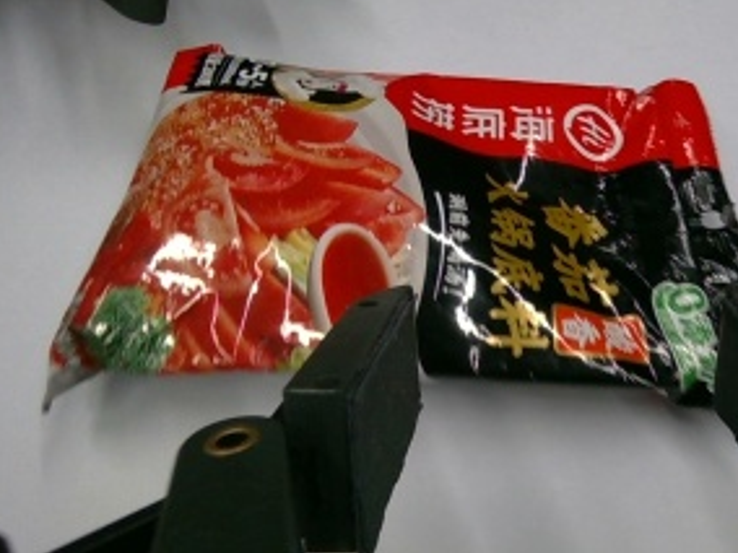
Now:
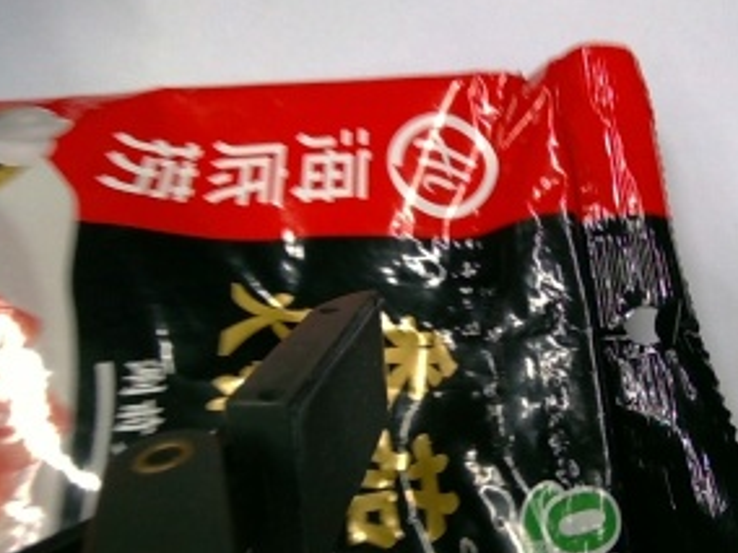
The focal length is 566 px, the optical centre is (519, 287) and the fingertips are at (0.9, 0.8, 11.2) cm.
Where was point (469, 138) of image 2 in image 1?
[606, 120]
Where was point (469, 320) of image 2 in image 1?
[613, 210]
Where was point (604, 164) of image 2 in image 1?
[683, 142]
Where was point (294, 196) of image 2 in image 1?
[512, 136]
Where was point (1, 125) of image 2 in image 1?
[351, 80]
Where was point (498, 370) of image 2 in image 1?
[631, 235]
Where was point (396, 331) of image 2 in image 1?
[573, 211]
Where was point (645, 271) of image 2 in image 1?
[708, 195]
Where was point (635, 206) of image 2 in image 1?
[701, 164]
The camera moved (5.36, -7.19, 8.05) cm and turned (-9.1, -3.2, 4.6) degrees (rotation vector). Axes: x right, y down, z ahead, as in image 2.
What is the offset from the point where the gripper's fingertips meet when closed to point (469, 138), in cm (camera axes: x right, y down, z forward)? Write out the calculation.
Match in image 1: (606, 120)
Lens distortion: small
Corrected for the turn = (606, 120) rotated by (9.1, 3.2, -4.6) degrees = (627, 6)
Shift in x = 627 − 469 = 158 px
Pixels from centre = 627 − 519 = 108 px
Depth = (focal length × move right − pixels from centre × move ahead) / shift = (566 × 5.36 − 108 × 8.05) / 158 = (3033.76 − 869.4) / 158 = 2164.36 / 158 = 13.7 cm
Right of the camera = (x − centre x) × depth / focal length = (469 − 519) × 13.7 / 566 = -1.2 cm
Down from the camera = (y − centre y) × depth / focal length = (138 − 287) × 13.7 / 566 = -3.6 cm
Offset = (right, down, depth) − fingertips = (-1.2, -3.6, 13.7) − (0.9, 0.8, 11.2) = (-2.1, -4.4, 2.5) cm
Between the fingers? no
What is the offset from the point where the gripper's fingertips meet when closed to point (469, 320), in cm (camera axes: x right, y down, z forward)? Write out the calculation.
Match in image 1: (613, 210)
Lens distortion: small
Corrected for the turn = (613, 210) rotated by (9.1, 3.2, -4.6) degrees = (639, 105)
Shift in y = 105 − 320 = -215 px
Pixels from centre = 105 − 287 = -182 px
Depth = (focal length × move down − pixels from centre × move ahead) / shift = (566 × (-7.19) − (-182) × 8.05) / (-215) = (-4069.54 − (-1465.1)) / (-215) = -2604.44 / (-215) = 12.1 cm
Right of the camera = (x − centre x) × depth / focal length = (469 − 519) × 12.1 / 566 = -1.1 cm
Down from the camera = (y − centre y) × depth / focal length = (320 − 287) × 12.1 / 566 = 0.7 cm
Offset = (right, down, depth) − fingertips = (-1.1, 0.7, 12.1) − (0.9, 0.8, 11.2) = (-2.0, -0.1, 0.9) cm
Between the fingers? maybe
